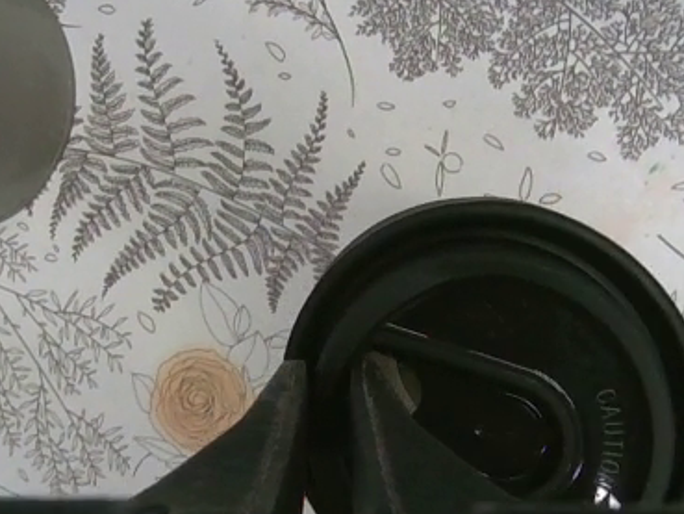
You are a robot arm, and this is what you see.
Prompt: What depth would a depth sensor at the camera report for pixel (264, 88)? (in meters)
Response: 0.258

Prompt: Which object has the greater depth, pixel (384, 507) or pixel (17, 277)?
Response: pixel (17, 277)

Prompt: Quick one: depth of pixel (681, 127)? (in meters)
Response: 0.230

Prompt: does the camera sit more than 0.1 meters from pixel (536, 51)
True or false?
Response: True

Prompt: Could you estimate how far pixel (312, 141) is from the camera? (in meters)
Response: 0.256

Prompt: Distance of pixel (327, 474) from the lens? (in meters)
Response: 0.150

